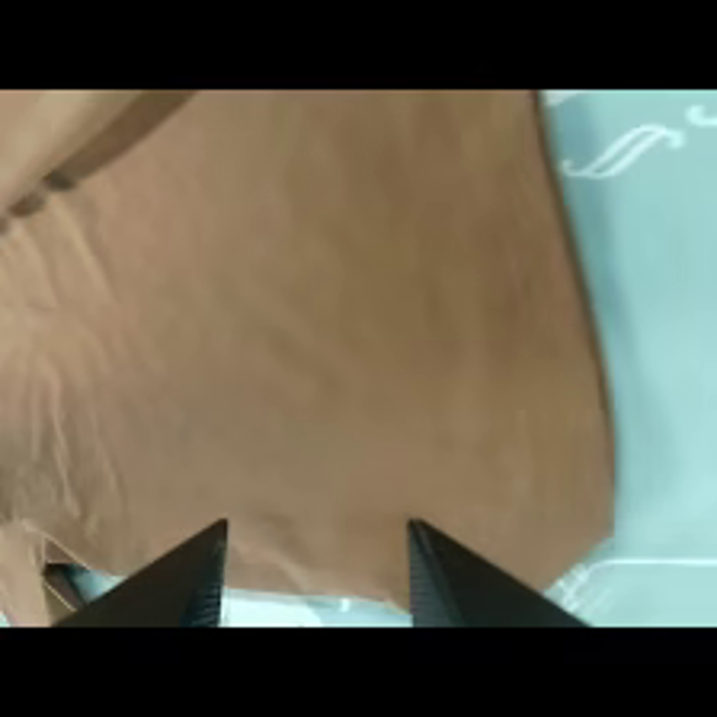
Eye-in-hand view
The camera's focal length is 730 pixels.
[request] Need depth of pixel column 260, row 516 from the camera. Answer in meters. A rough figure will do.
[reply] approximately 0.34 m
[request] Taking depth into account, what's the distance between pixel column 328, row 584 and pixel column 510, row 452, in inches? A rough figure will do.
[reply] approximately 5 in
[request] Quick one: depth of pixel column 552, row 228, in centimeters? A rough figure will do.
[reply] approximately 22 cm
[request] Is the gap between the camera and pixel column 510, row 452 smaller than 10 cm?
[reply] no
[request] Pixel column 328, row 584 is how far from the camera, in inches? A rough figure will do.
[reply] approximately 13 in
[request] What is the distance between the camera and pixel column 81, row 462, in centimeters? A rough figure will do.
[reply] approximately 45 cm
